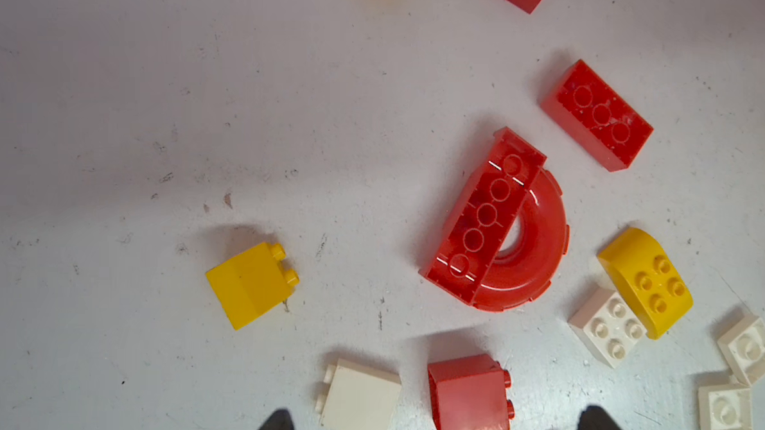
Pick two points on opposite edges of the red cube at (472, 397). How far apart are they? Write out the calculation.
True span ≈ 4.2 cm
Edge pixels: (431, 405), (507, 391)
Span in the image = √((507 - 431)² + (405 - 391)²) = 77 px
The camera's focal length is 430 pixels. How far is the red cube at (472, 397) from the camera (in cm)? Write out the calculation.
Distance = focal length × true span / span in the image = 430 × 4.2 / 77 = 23.5 cm
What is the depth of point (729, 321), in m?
0.297
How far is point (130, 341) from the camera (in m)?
0.234
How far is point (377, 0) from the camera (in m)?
0.272
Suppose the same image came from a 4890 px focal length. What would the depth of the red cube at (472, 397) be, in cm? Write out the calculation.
Distance = focal length × true span / span in the image = 4890 × 4.2 / 77 = 266.7 cm
